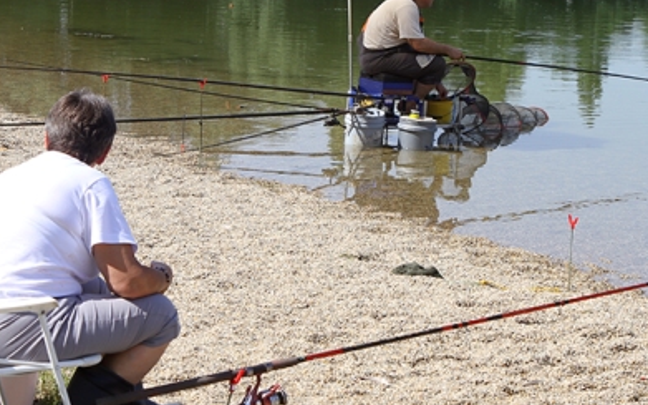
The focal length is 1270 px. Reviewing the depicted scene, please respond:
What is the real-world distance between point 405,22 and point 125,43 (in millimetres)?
7303

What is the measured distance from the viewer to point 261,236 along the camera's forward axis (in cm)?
775

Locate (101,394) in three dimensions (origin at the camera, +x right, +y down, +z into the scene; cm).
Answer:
(-69, 60, 407)

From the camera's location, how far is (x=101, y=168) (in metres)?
9.79

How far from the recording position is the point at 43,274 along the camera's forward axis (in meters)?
3.90

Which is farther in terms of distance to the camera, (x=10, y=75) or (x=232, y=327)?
(x=10, y=75)

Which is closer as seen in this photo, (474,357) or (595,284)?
(474,357)

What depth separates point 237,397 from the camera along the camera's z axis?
4.88 metres

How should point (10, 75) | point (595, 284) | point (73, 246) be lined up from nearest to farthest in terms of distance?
1. point (73, 246)
2. point (595, 284)
3. point (10, 75)

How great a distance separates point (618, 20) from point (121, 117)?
1442 cm

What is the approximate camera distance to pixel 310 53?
17357 mm

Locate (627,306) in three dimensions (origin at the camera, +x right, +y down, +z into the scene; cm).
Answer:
(162, 55, 673)

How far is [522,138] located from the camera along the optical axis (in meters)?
12.3

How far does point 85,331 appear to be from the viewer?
390cm

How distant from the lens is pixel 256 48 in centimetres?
1767

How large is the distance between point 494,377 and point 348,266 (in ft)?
6.48

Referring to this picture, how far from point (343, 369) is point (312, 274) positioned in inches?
62.9

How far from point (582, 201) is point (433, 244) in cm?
206

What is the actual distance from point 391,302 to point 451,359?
87 centimetres

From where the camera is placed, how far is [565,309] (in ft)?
21.3

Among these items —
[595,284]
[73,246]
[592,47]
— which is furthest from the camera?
[592,47]

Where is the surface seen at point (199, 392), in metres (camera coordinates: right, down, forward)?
(-0.47, 0.72, 4.93)
